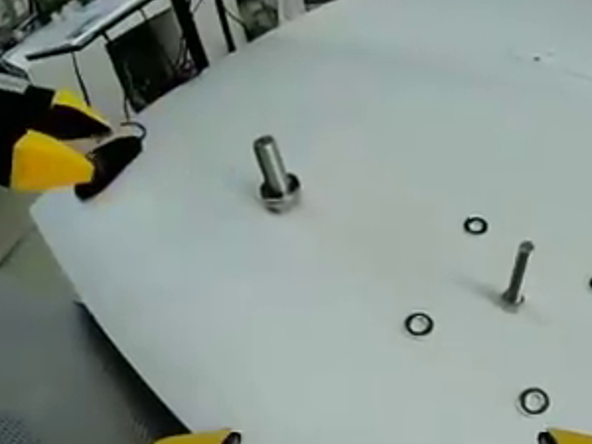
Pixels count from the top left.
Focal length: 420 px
Q1. At what distance from the camera does the spot at pixel column 496, row 269 appear? Report lengths in inches.
A1. The spot at pixel column 496, row 269 sits about 10.8 in away.

Q2. Find the distance between the spot at pixel column 241, row 72 and the camera. Report lengths in inches.
A2. I'd estimate 25.2 in.

Q3. Give the depth of the spot at pixel column 516, row 395 relative to the camera. Report lengths in inches.
A3. I'd say 8.2 in.

Q4. Looking at this photo, would you say the spot at pixel column 573, row 334 is nearer to the camera than the spot at pixel column 488, row 85?
A4. Yes.

Q5. Depth of the spot at pixel column 283, row 377 from the viewer? Report lengths in inches.
A5. It's 10.3 in away.

Q6. In the actual world, the spot at pixel column 488, row 85 is how far from the spot at pixel column 573, row 334? Report lengths in inches.
A6. The distance is about 13.3 in.

Q7. distance from camera to the spot at pixel column 308, row 289? Report lengths in inches.
A7. About 12.1 in.

Q8. Please estimate how far the spot at pixel column 241, row 72 lies from the spot at pixel column 496, row 269. Report lengths in inches.
A8. About 20.2 in, straight-line.

